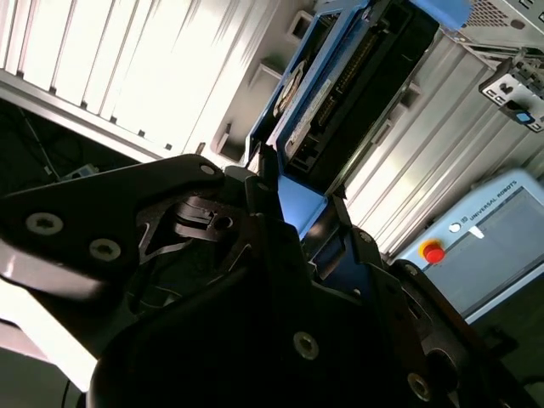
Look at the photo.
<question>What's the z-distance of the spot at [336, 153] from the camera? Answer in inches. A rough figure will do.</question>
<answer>It's 5 inches away.</answer>
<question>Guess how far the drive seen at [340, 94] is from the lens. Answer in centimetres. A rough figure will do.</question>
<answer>About 13 centimetres.</answer>
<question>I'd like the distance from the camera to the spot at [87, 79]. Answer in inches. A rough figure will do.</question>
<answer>Roughly 17 inches.</answer>
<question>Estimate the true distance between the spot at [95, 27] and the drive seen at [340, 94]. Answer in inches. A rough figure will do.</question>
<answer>Straight line: 16 inches.</answer>
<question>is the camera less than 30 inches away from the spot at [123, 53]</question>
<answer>yes</answer>
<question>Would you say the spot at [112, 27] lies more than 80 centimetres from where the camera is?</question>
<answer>no</answer>
